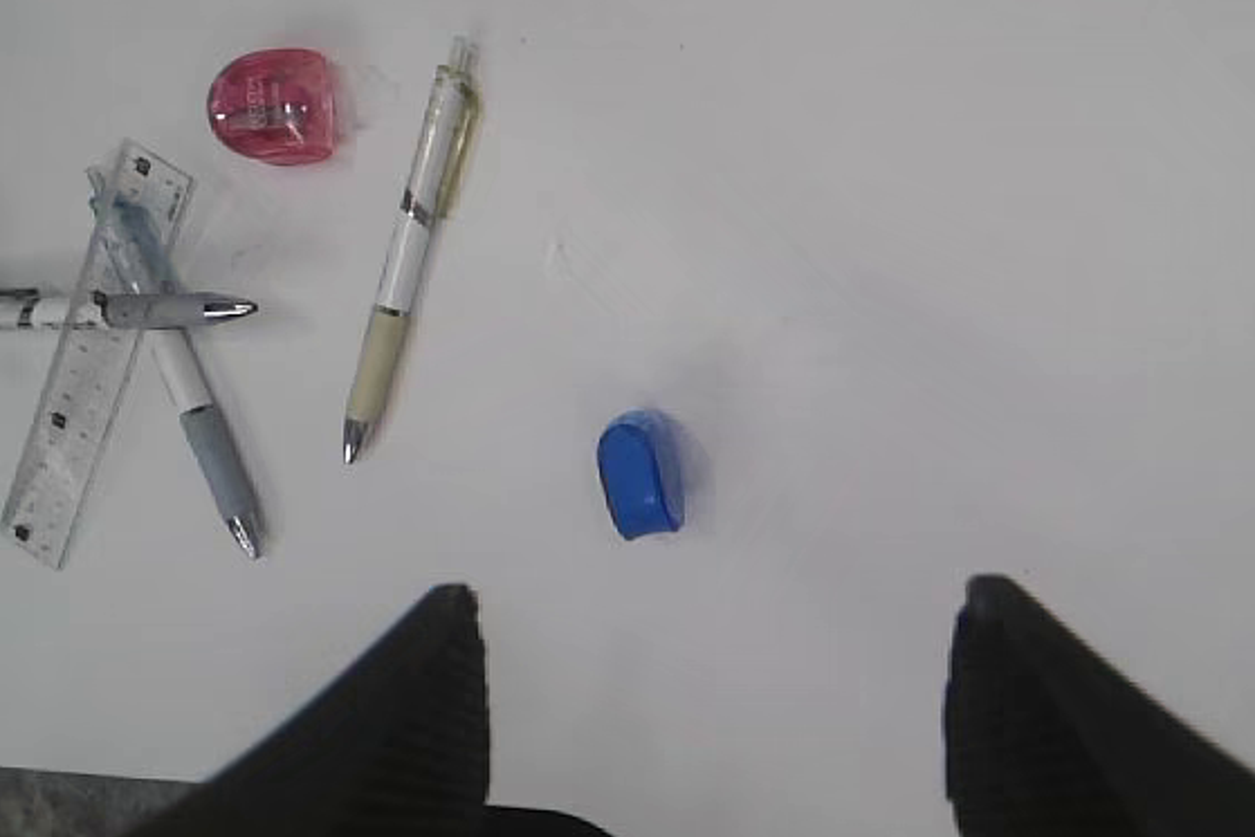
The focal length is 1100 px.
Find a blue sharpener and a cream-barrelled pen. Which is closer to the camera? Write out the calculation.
Blue sharpener: at (638, 463), depth ≈ 33.6 cm
Cream-barrelled pen: at (450, 120), depth ≈ 37.0 cm
Compare the depths: 33.6 < 37.0
Closer: blue sharpener
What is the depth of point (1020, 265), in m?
0.35
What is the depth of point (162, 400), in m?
0.40
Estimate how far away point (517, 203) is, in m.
0.38
